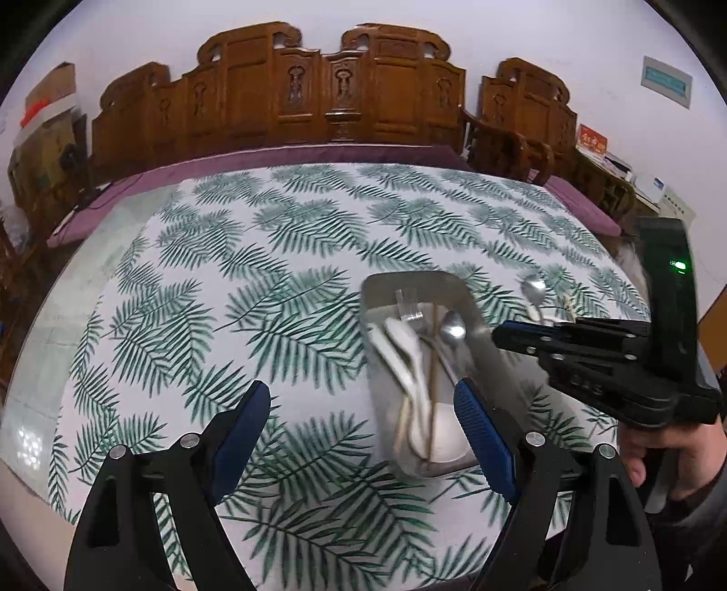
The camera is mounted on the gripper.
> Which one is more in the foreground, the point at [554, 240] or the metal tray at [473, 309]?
Should be the metal tray at [473, 309].
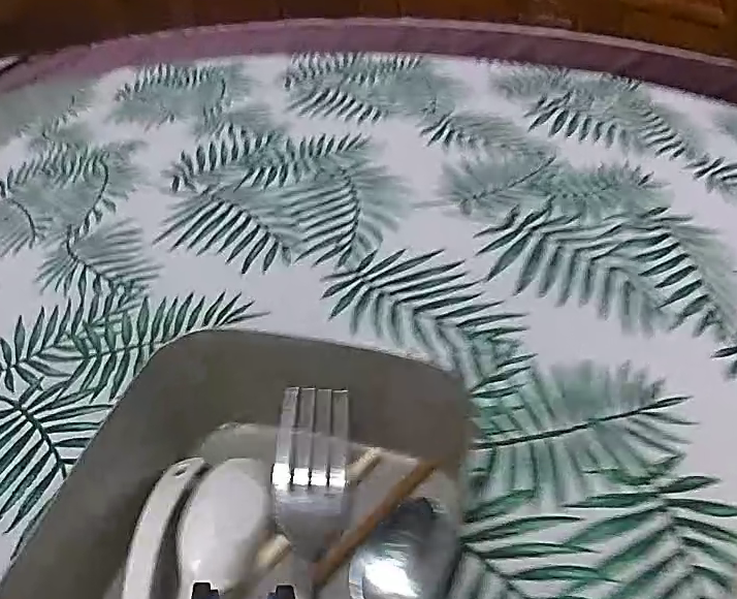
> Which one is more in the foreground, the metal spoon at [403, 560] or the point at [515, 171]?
Should be the metal spoon at [403, 560].
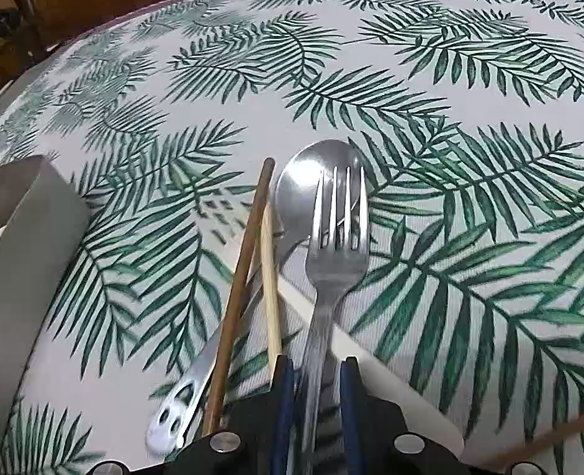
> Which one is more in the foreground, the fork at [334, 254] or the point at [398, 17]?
Should be the fork at [334, 254].
